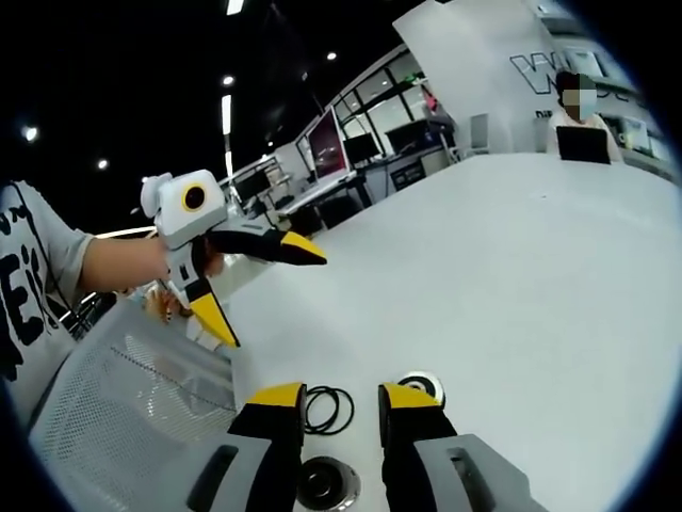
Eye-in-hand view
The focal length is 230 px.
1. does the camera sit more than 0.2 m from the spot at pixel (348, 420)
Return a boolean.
false
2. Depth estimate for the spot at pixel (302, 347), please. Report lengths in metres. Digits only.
0.246
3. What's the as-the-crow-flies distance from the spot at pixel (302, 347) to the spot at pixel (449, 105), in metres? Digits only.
2.605
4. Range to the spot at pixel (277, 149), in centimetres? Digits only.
447.9
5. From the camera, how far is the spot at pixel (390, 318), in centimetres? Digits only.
22.8
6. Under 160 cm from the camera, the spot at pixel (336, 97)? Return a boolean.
false
